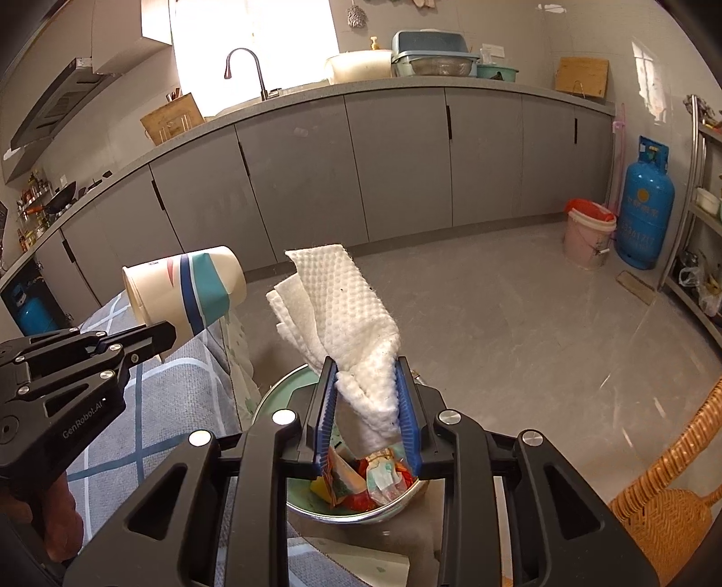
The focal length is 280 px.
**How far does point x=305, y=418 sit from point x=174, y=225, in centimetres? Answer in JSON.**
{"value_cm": 128}

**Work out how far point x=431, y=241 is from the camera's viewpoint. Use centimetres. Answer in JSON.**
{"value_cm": 129}

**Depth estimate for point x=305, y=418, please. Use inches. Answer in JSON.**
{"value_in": 3}

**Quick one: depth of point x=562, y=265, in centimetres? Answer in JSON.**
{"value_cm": 102}

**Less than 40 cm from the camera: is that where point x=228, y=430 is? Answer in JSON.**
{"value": true}

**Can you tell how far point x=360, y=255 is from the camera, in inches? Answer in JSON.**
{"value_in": 50}

